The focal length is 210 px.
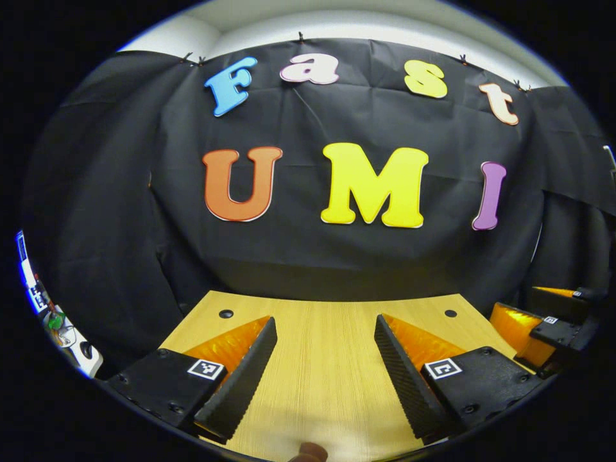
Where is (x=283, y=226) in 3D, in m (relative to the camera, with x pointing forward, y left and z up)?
(0.347, 0.042, 0.009)

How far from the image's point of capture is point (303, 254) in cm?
35.2

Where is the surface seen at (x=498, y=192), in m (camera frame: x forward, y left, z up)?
(0.268, -0.372, 0.091)

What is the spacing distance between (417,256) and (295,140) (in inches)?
12.56

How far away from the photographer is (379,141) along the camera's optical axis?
0.952ft

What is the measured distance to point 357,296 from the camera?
0.36m

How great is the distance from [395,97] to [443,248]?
0.33 m

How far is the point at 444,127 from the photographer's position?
0.866 ft

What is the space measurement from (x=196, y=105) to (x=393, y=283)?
561mm

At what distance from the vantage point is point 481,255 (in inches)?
12.57

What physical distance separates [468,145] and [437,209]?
6.35 inches

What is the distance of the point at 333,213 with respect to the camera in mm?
328

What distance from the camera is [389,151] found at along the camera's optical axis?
0.29 metres

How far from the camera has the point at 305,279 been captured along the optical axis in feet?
1.19

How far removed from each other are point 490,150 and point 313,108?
35.6 cm

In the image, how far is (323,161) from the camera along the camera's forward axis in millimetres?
316

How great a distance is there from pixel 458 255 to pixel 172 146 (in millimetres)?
622

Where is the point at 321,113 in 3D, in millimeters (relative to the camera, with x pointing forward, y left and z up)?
(300, -18, 229)
